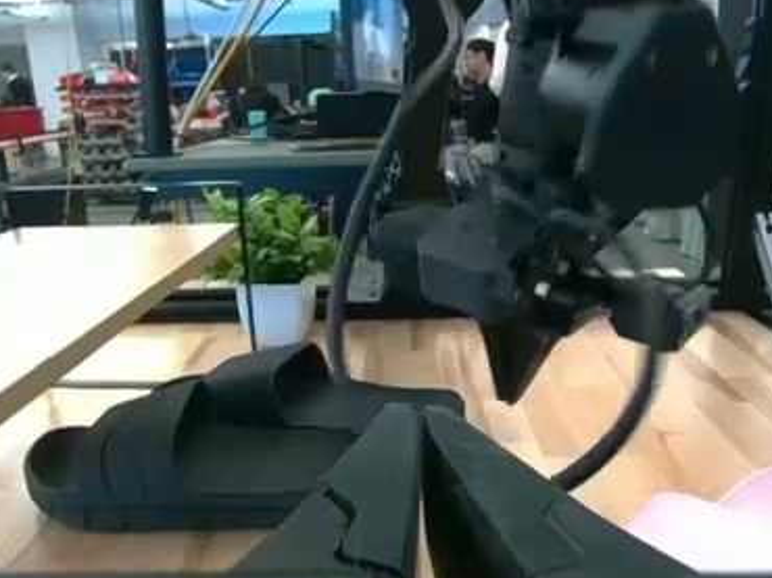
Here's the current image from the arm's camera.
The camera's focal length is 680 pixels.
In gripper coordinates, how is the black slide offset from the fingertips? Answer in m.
left by 0.118 m, down by 0.200 m, forward by 0.317 m
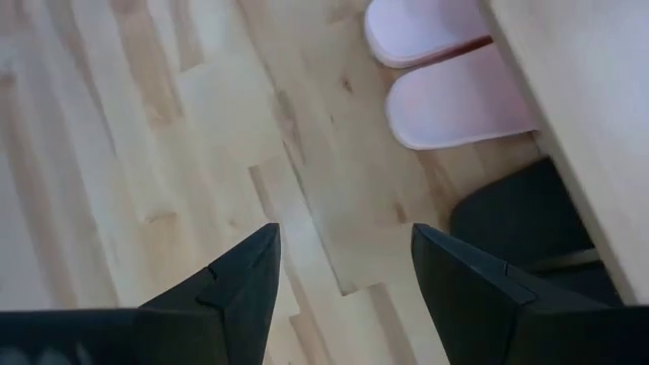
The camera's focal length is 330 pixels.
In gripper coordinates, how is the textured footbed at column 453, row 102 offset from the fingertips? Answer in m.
right by 0.113 m, up by 0.016 m, forward by 0.223 m
